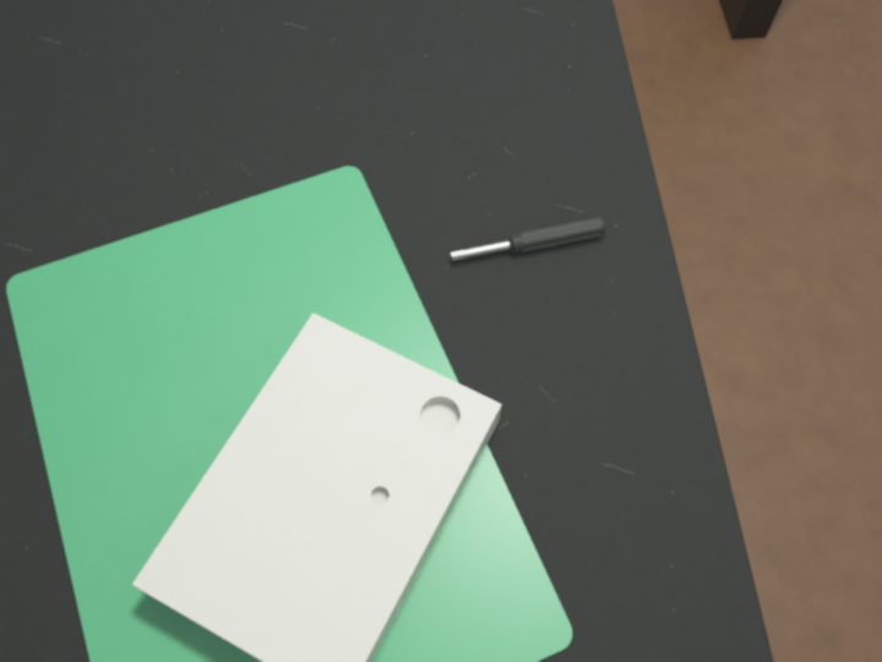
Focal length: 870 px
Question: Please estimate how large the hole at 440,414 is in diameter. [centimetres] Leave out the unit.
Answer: 3

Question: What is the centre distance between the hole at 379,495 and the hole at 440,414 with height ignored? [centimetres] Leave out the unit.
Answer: 7

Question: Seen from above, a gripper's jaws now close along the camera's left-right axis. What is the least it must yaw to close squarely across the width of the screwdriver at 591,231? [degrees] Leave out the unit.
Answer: 76

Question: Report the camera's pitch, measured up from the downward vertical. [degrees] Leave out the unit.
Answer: 27

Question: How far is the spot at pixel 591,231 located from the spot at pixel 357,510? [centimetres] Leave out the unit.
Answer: 27

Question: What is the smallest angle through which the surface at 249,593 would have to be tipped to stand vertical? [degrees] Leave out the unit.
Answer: 90

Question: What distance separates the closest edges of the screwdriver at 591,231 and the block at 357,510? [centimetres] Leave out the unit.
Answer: 10

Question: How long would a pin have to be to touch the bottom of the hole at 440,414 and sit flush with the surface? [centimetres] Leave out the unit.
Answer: 1

